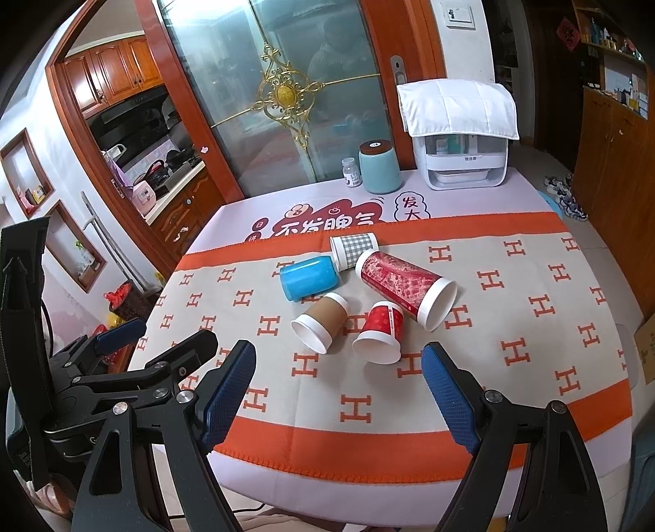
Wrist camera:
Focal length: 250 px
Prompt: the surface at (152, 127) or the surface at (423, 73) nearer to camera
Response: the surface at (423, 73)

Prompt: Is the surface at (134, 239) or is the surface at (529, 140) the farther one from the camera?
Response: the surface at (529, 140)

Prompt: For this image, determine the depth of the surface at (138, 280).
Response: 1.4 m

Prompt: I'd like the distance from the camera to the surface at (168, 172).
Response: 1.6 m

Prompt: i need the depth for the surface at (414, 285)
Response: 0.4 m

